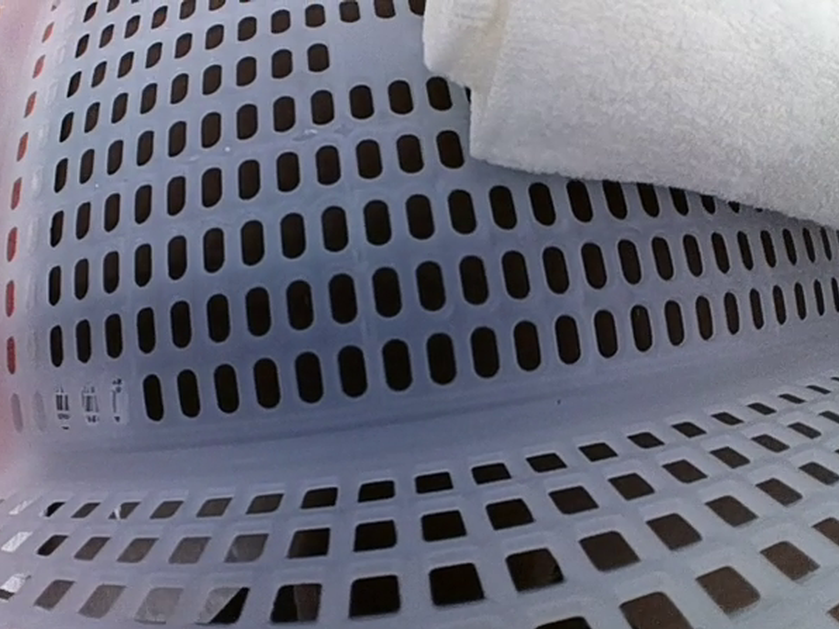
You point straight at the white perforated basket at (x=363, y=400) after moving 1.6 centimetres left and 1.2 centimetres up.
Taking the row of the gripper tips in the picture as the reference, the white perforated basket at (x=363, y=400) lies above it.
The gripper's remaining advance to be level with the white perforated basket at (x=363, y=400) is 5.9 centimetres.
